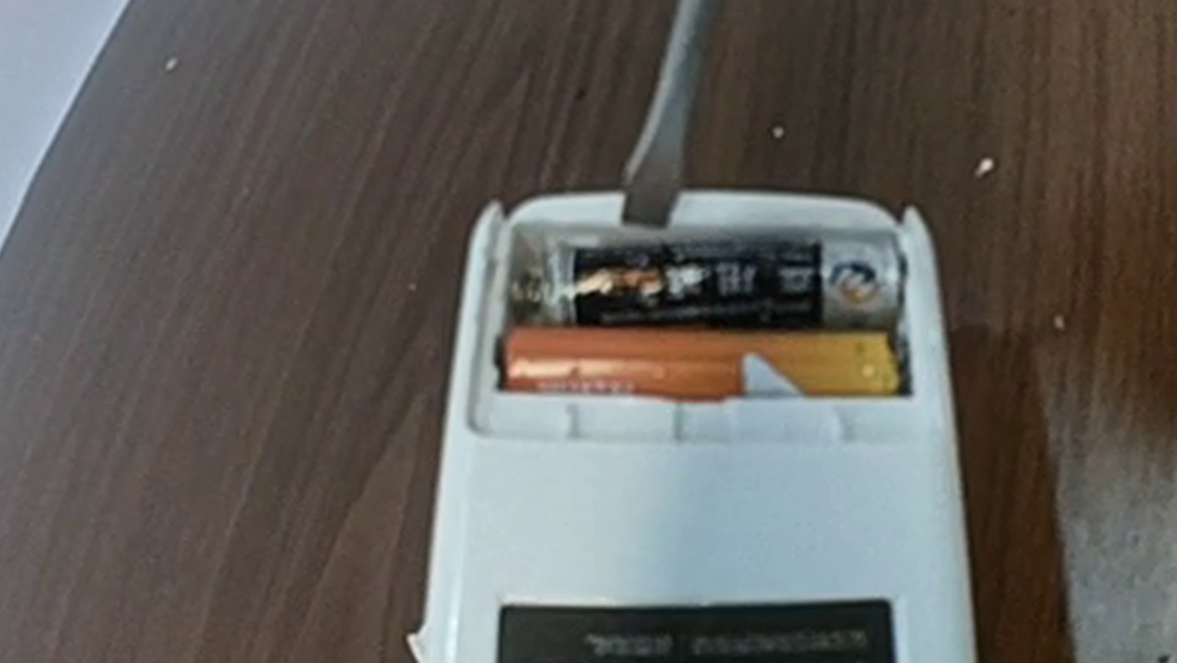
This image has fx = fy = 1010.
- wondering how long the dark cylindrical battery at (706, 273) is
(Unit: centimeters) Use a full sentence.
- The length of the dark cylindrical battery at (706, 273) is about 4.6 cm.
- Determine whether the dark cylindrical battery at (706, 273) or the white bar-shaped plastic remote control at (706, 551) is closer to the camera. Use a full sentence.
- Of the dark cylindrical battery at (706, 273) and the white bar-shaped plastic remote control at (706, 551), the shallower in depth is the white bar-shaped plastic remote control.
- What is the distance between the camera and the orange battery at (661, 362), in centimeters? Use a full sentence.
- The orange battery at (661, 362) sits 10.8 cm from the camera.
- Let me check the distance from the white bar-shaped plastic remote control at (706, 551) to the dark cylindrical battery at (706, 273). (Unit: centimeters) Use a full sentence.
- The real-world distance between the white bar-shaped plastic remote control at (706, 551) and the dark cylindrical battery at (706, 273) is approximately 3.5 cm.
